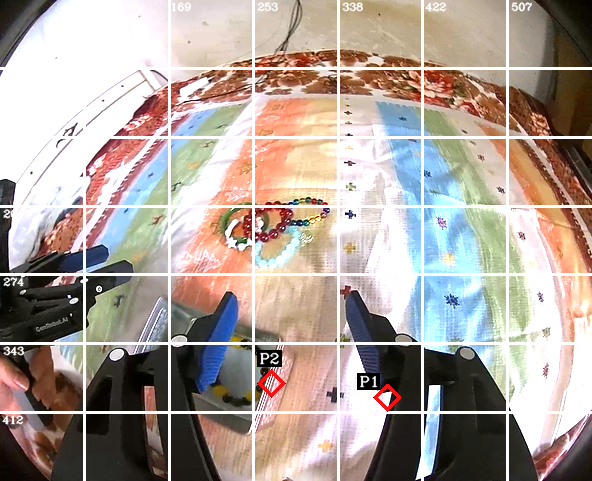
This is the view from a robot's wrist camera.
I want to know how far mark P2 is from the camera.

Roughly 5.9 inches from the viewpoint.

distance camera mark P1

It's about 6.8 inches away.

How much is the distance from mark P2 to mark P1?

Roughly 4.7 inches.

